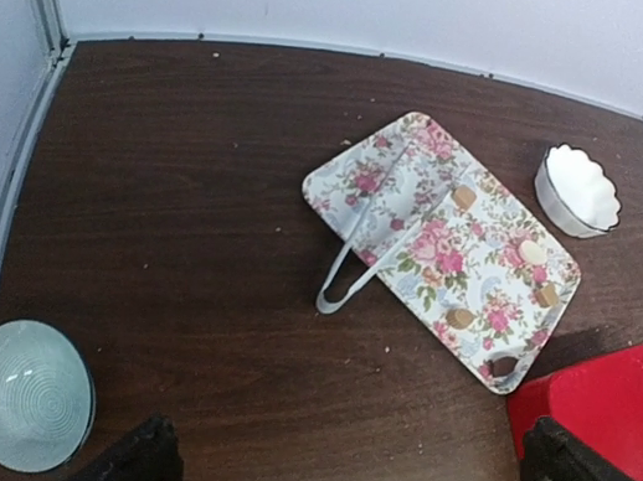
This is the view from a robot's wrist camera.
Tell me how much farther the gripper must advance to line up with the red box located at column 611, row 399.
Roughly 170 millimetres.
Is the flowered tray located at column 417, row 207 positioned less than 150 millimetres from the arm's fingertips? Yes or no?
No.
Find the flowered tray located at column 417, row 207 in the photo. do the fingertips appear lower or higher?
Lower.
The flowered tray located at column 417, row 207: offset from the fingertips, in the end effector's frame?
72 millimetres to the right, 78 millimetres down and 359 millimetres forward.
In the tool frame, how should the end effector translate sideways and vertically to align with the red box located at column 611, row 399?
253 millimetres to the right and 199 millimetres down.
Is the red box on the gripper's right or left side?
Right.
